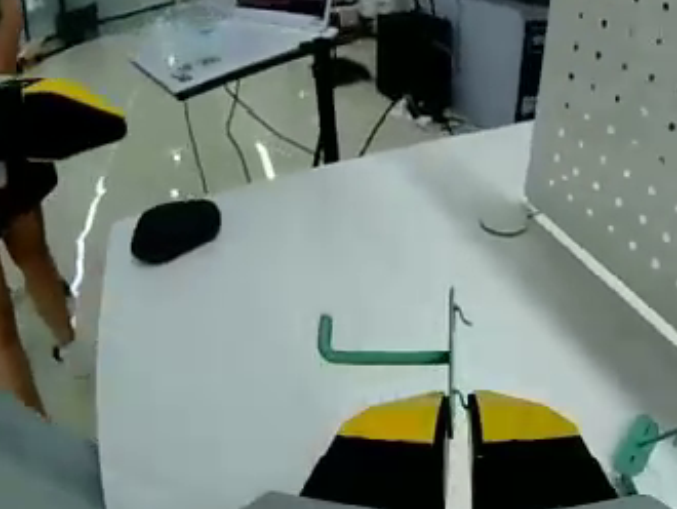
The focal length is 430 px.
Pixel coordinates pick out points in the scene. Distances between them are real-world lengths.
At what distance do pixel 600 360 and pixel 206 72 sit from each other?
54.8 centimetres

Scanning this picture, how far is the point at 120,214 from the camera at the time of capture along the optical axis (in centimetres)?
207.3

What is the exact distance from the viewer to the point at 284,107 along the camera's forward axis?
2.74 metres

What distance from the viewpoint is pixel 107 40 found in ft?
16.11

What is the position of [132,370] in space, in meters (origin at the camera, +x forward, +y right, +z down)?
(0.308, -0.167, 0.094)

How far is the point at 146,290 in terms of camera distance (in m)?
0.38

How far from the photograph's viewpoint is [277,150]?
2.33m

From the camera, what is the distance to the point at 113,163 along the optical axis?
252.2 cm

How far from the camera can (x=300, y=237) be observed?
41.5 cm

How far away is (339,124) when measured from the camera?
8.038ft

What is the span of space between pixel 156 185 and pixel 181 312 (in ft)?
6.96

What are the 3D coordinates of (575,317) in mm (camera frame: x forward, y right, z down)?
(299, 180, 54)

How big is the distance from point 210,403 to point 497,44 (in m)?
2.22

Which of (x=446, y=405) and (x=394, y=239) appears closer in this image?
(x=446, y=405)

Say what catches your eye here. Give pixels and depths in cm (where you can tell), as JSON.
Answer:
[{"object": "green hook", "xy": [388, 358]}, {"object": "white table", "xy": [236, 300], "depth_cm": 35.8}]

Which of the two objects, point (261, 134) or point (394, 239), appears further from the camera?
point (261, 134)

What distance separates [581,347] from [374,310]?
0.522 ft

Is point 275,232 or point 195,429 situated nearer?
point 195,429
